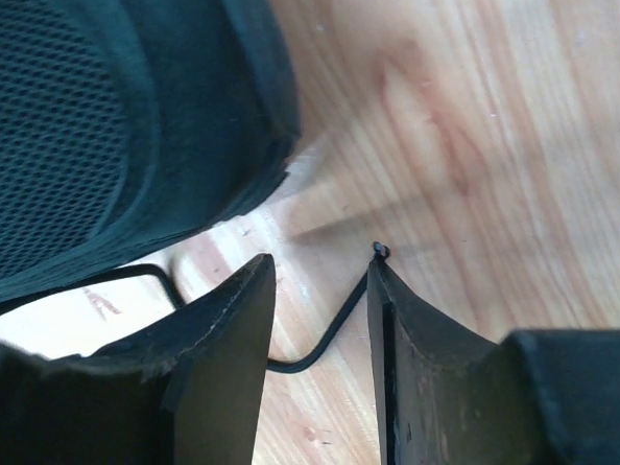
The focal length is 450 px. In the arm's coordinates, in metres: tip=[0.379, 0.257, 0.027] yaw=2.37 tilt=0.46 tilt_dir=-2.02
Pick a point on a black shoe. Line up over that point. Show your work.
Black shoe: at (99, 110)
Spot straight below the gripper: (325, 249)
Offset right in the picture ≈ -0.027 m
Offset up in the picture ≈ 0.063 m
Picture right, in the arm's axes = (cos(yaw), sin(yaw)) = (cos(2.37), sin(2.37)) = (-0.717, 0.697)
Picture up, in the arm's axes = (-sin(yaw), cos(yaw)) = (-0.697, -0.717)
Move = offset right * picture right + offset up * picture up = -0.027 * (-0.717, 0.697) + 0.063 * (-0.697, -0.717) = (-0.025, -0.064) m
Target = tip + move = (0.379, 0.257) + (-0.025, -0.064) = (0.354, 0.193) m
Distance to move = sqrt((-0.025)^2 + (-0.064)^2) = 0.069 m
Lined up before the move (within 0.02 m)? 0.069 >= 0.02, so no
